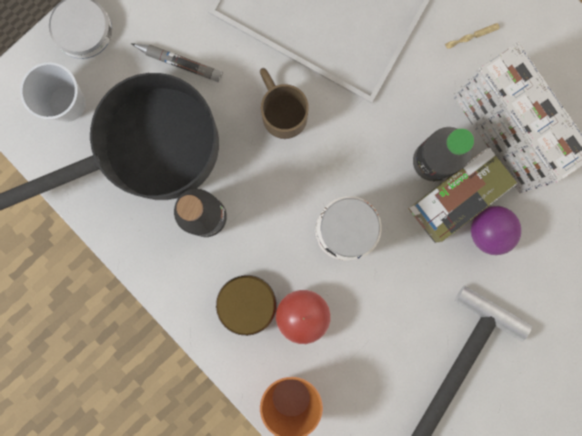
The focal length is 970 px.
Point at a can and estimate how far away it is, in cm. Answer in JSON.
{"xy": [80, 28], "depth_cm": 137.1}
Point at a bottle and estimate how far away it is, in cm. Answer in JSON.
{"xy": [200, 213], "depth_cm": 116.8}
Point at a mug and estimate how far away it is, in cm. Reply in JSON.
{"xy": [283, 108], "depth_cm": 139.7}
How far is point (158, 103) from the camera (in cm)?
139.8
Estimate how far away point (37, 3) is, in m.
1.69
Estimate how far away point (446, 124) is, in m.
1.40
